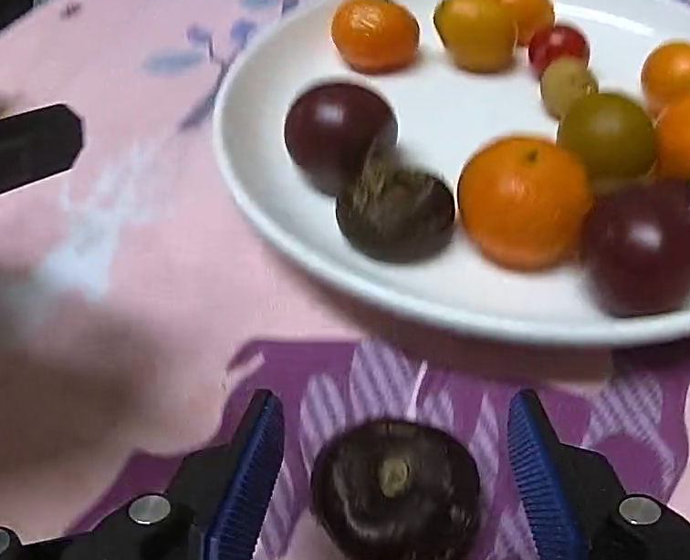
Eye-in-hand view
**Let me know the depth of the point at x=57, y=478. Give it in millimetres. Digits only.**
163

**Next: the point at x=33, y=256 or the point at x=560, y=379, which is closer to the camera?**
point at x=560, y=379

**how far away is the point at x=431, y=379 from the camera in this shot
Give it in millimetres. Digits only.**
165

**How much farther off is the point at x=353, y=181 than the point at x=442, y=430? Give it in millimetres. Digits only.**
29

